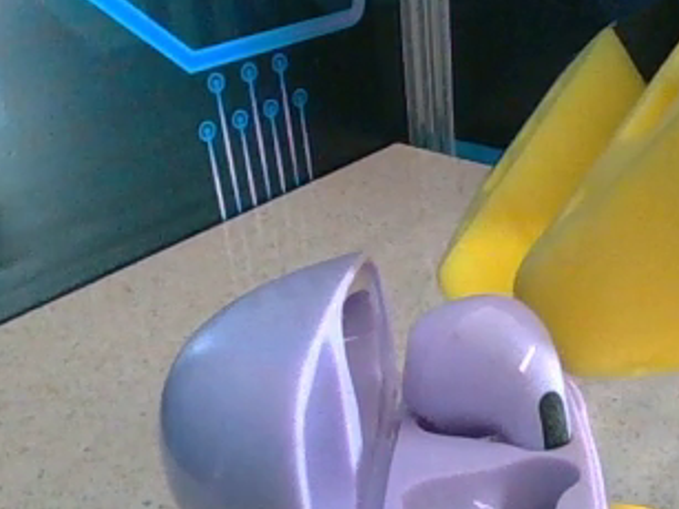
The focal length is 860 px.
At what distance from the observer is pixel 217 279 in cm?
72.0

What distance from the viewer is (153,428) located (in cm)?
55.7

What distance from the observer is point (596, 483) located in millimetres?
75

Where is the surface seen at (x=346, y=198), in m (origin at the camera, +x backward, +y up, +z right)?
(-0.840, 0.054, 0.008)

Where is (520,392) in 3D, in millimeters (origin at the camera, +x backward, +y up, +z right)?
(-83, -13, 18)

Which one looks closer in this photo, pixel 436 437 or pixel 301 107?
pixel 436 437

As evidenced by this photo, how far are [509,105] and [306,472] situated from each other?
0.88 metres

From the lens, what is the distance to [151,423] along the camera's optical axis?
0.56 metres

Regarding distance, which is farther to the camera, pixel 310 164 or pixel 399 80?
pixel 399 80

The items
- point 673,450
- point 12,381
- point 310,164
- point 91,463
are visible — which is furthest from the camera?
point 310,164

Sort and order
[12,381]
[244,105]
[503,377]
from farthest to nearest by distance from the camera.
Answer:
[244,105] → [12,381] → [503,377]

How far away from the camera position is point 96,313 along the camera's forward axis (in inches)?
27.32

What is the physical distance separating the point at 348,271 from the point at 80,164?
2.162 feet

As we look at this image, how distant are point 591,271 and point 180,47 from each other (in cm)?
69.3

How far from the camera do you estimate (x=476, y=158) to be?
0.95 meters

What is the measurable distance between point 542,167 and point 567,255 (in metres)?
0.07

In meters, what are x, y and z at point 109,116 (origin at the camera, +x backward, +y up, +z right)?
(-0.718, 0.110, -0.179)

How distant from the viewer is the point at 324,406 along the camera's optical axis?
0.239 feet

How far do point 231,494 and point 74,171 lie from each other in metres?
0.68

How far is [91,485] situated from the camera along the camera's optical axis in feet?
1.70

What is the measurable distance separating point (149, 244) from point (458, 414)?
2.328ft

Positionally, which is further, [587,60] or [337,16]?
[337,16]

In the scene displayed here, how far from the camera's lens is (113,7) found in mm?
697
